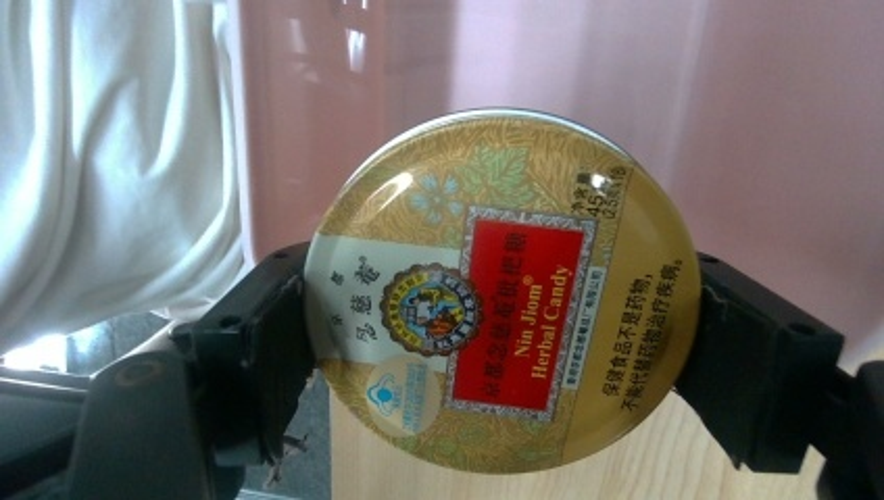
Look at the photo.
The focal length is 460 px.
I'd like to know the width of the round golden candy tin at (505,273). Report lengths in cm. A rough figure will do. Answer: 7 cm
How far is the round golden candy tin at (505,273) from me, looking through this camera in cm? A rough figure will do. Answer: 8 cm
